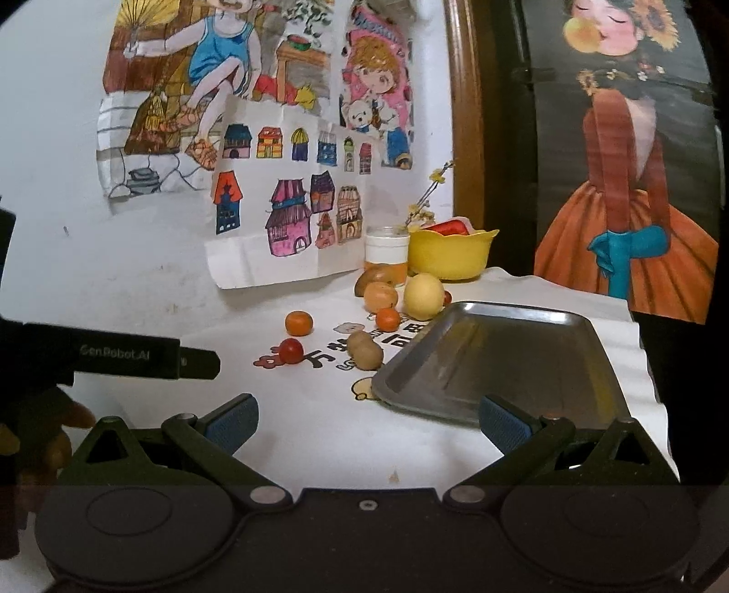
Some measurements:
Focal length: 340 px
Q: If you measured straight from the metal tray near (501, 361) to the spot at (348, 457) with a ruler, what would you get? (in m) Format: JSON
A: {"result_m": 0.202}
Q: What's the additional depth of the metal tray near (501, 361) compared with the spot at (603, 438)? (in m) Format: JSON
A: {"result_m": 0.261}
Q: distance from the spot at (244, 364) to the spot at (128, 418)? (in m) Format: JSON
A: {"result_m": 0.130}
